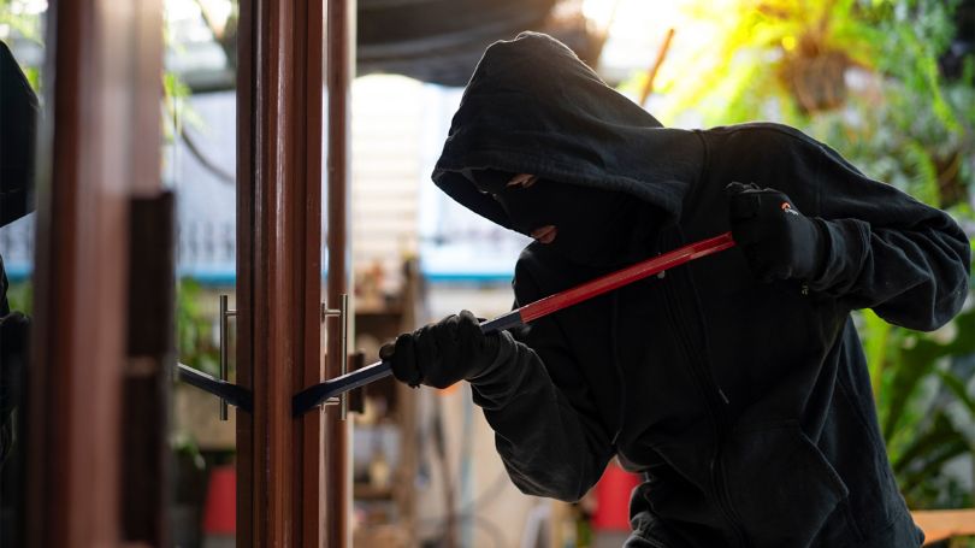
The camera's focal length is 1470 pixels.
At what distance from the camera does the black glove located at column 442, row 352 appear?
1.8 m.

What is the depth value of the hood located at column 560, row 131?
2.0 m.

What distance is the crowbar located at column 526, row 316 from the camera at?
1.9 m.

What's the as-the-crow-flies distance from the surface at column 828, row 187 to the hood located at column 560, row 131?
0.4 m.

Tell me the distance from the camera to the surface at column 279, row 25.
1.9 m.

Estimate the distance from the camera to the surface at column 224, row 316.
1.9 m.

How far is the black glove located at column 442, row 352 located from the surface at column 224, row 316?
0.3 m.

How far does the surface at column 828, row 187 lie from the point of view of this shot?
2.1 m.

